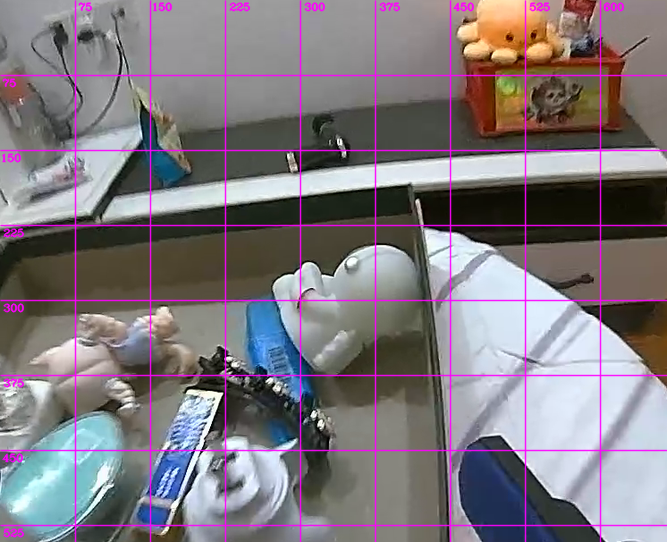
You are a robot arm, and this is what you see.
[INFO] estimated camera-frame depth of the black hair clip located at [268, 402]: 24.8cm.
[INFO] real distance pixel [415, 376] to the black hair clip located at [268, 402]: 7.6cm.
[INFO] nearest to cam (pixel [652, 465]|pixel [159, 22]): Pixel [652, 465].
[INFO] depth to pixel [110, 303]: 34.8cm.
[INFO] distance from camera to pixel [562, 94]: 100.1cm.
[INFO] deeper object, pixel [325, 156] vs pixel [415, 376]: Pixel [325, 156].
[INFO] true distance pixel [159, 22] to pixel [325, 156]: 52.4cm.
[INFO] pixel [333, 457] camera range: 24.3cm.
